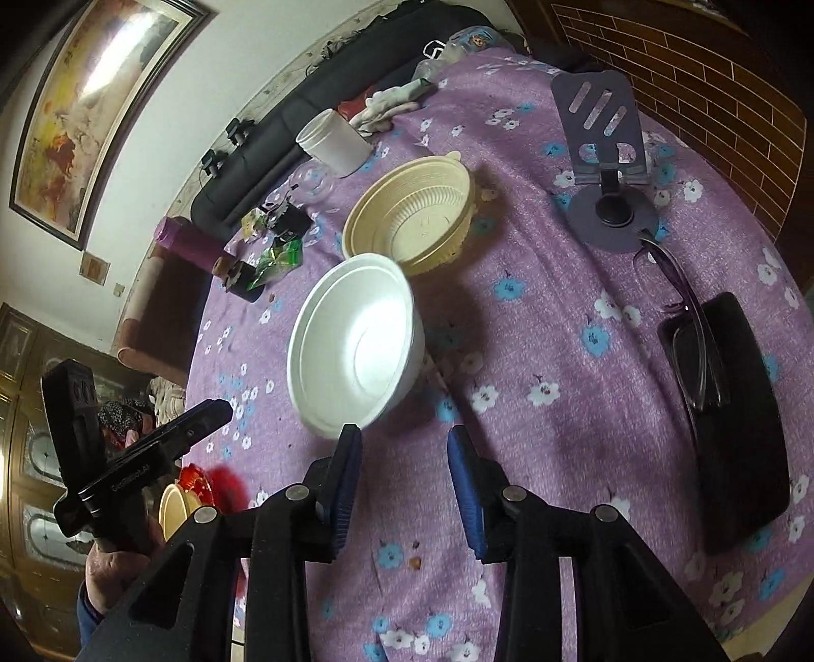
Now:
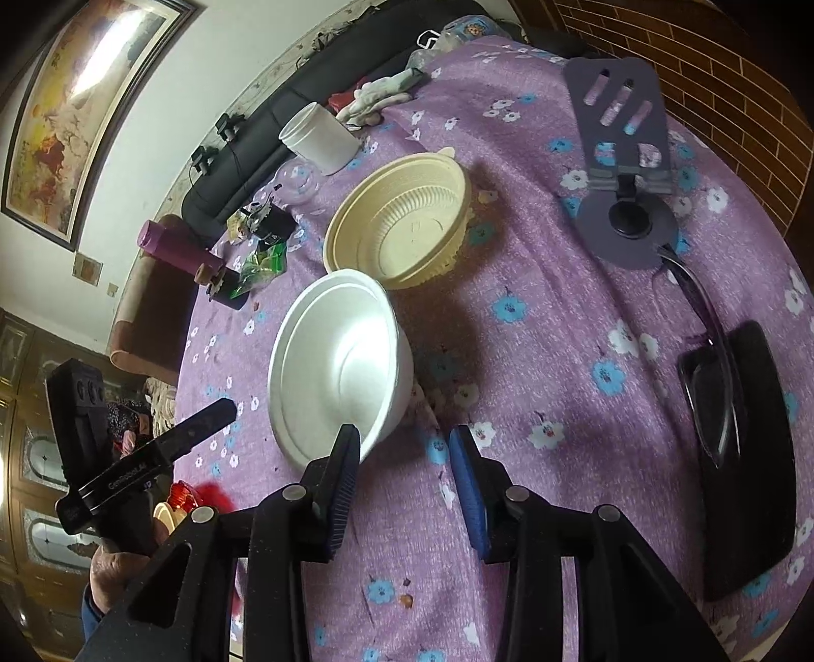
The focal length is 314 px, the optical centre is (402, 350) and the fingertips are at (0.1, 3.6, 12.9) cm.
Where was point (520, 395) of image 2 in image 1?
[519, 361]
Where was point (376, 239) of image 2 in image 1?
[389, 233]
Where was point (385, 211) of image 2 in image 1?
[397, 208]
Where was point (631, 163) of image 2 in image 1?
[610, 160]
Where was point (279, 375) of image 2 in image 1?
[298, 355]
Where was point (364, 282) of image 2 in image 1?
[382, 263]
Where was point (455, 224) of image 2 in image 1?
[460, 218]
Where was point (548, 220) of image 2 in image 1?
[542, 212]
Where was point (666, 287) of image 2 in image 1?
[646, 267]
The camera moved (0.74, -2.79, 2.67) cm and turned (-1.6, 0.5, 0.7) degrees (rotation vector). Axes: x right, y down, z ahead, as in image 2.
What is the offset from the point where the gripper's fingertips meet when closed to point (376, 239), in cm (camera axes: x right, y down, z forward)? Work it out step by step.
In image 1: (389, 233)
Lens distortion: too large to triangulate
Estimated depth ≈ 30.4 cm
Right of the camera ≈ -2.6 cm
Down from the camera ≈ -11.3 cm
From the fingertips = (right, down, depth) - fingertips = (-2.6, -11.3, 30.4) - (0.1, 3.6, 12.9) = (-2.7, -14.9, 17.5) cm
Between the fingers? no
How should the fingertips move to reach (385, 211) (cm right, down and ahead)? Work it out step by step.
In image 1: (397, 208)
Lens distortion: too large to triangulate
Estimated depth ≈ 30.0 cm
Right of the camera ≈ -1.7 cm
Down from the camera ≈ -14.3 cm
From the fingertips = (right, down, depth) - fingertips = (-1.7, -14.3, 30.0) - (0.1, 3.6, 12.9) = (-1.8, -17.9, 17.1) cm
Between the fingers? no
